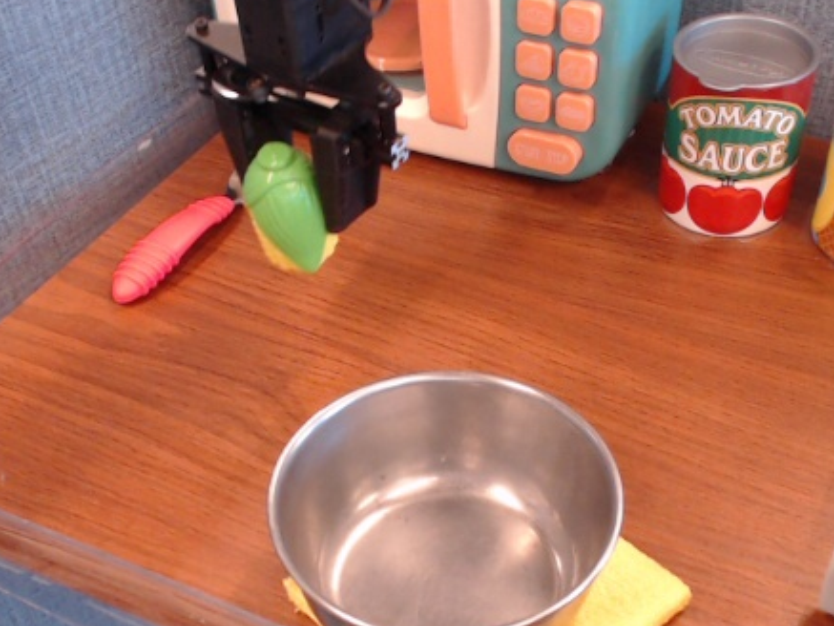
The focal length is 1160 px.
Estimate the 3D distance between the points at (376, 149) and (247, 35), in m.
0.063
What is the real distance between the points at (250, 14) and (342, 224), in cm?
8.7
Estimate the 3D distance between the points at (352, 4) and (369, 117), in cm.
4.2
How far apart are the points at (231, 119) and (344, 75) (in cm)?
5.7
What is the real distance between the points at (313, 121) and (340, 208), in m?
0.035
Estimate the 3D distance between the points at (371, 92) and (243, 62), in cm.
5.6
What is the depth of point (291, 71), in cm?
43.1
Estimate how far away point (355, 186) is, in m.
0.472
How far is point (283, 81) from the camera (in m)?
0.436
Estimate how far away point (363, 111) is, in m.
0.441
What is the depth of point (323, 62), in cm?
44.0
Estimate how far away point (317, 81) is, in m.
0.435
